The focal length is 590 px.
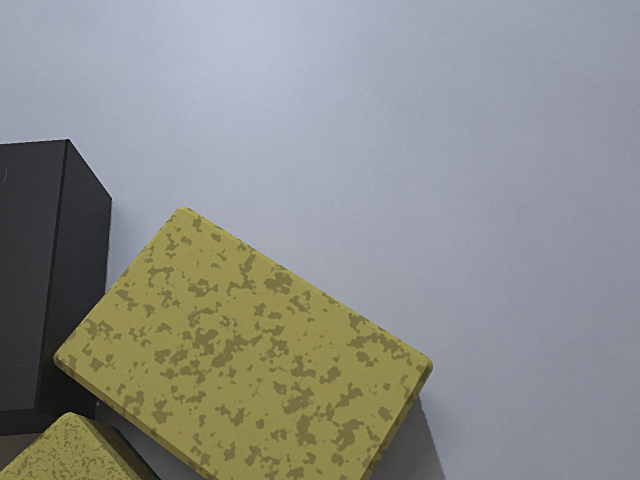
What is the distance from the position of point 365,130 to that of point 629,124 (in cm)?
11.0

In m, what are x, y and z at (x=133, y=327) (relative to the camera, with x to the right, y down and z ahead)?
(-0.055, 0.026, 0.176)

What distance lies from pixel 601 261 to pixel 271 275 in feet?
0.42

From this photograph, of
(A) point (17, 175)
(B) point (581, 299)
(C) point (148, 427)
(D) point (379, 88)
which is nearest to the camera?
(C) point (148, 427)

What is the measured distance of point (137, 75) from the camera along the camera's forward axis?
0.26 metres

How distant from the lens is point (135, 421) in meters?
0.17

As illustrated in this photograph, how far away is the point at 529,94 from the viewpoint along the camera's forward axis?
0.26 meters

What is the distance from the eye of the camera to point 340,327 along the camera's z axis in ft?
0.57

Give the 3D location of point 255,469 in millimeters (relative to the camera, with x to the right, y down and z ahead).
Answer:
(-17, 62, 160)

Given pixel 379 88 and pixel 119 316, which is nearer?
pixel 119 316

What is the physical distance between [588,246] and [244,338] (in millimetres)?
138

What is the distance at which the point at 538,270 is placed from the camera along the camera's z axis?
0.730ft

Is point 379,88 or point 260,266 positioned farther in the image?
point 379,88

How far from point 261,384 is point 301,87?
14.1cm

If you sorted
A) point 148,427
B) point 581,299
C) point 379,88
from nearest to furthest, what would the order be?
point 148,427, point 581,299, point 379,88

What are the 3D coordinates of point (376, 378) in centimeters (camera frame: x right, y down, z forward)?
(1.6, 3.9, 16.9)

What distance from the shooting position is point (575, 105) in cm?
25.3

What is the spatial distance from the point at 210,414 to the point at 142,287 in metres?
0.04

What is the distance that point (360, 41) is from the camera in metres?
0.27

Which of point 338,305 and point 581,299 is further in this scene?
point 581,299

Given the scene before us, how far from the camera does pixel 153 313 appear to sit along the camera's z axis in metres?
0.18

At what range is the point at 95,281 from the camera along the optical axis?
0.21m

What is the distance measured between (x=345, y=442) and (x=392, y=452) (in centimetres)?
4.2
